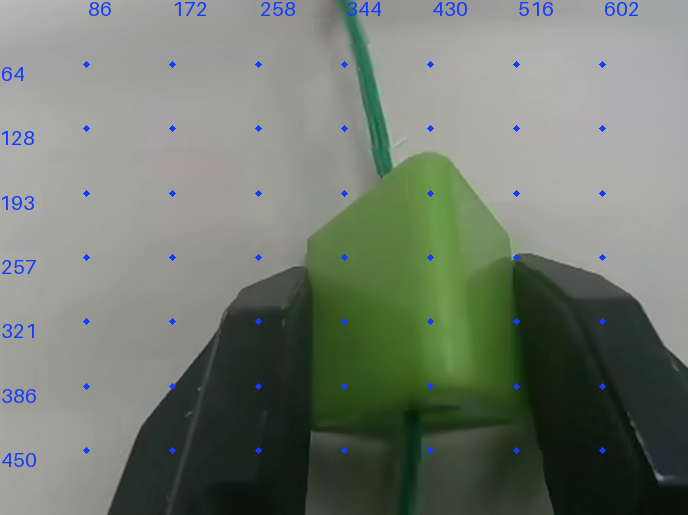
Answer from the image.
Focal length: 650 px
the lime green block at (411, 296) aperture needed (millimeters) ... 28
